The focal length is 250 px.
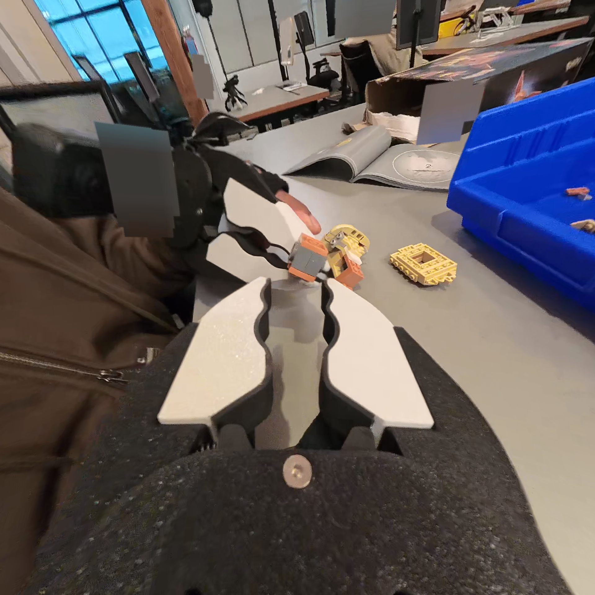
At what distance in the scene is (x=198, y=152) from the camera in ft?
0.61

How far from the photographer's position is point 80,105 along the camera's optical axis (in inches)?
24.39

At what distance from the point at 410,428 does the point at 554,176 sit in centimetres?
34.7

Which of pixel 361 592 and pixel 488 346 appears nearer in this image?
pixel 361 592

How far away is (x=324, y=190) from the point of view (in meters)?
0.40

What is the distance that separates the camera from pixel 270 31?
4931mm

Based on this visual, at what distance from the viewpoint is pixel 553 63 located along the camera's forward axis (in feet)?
1.40

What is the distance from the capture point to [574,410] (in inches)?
5.60

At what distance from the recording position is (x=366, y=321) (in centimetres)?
9.7

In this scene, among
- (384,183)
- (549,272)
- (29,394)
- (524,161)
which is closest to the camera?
(29,394)

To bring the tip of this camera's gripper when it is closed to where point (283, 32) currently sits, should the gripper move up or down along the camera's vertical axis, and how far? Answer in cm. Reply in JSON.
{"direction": "up", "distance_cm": 195.6}

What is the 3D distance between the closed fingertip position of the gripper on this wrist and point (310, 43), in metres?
4.81

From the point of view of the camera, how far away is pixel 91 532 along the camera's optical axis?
4.1cm

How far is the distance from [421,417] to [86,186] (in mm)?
191

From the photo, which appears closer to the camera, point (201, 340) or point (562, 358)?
point (201, 340)

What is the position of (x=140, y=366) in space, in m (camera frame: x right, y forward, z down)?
(-0.140, 0.222, 0.061)

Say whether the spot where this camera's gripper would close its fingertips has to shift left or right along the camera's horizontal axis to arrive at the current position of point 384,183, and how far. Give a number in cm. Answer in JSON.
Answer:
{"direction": "right", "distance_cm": 13.3}

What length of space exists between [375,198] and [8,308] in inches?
15.25

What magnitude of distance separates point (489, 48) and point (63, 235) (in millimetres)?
858

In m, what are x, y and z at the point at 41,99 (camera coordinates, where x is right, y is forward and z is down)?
(-0.587, 0.572, -0.453)

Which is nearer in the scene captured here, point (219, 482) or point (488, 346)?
point (219, 482)

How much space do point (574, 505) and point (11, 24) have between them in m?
4.27

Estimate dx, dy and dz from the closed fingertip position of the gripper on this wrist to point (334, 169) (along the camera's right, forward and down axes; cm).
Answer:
(6.7, 31.0, -22.5)

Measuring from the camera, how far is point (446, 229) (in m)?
0.28

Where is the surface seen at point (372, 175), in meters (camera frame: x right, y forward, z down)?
(0.113, 0.372, -0.181)

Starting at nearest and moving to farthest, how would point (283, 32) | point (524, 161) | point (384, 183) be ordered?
1. point (524, 161)
2. point (384, 183)
3. point (283, 32)

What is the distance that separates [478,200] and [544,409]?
0.17 meters
